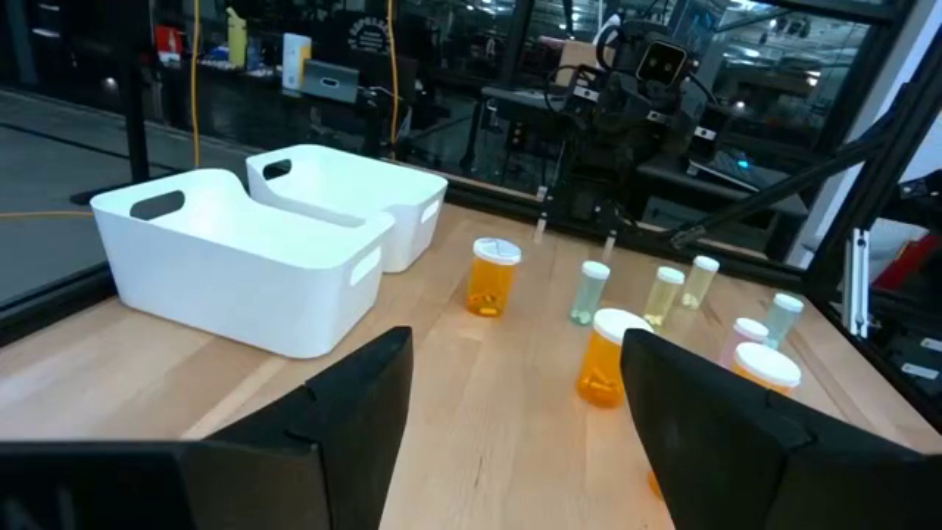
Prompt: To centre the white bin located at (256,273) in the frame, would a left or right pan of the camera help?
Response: Left

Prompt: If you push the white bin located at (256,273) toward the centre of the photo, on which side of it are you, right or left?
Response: Left

